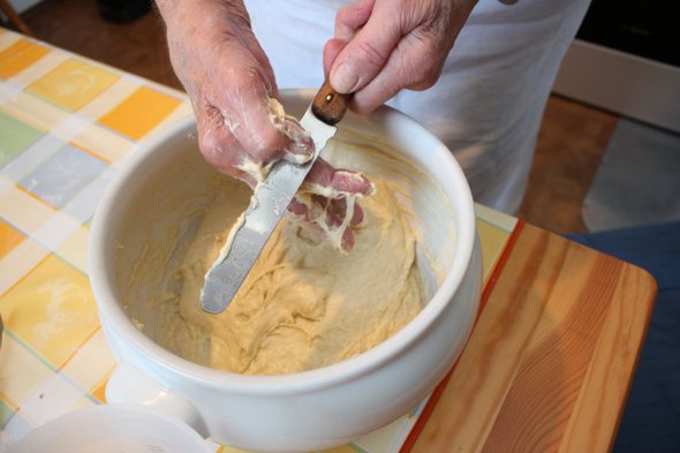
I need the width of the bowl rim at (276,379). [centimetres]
27.0cm
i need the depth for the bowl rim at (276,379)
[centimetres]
56.4cm
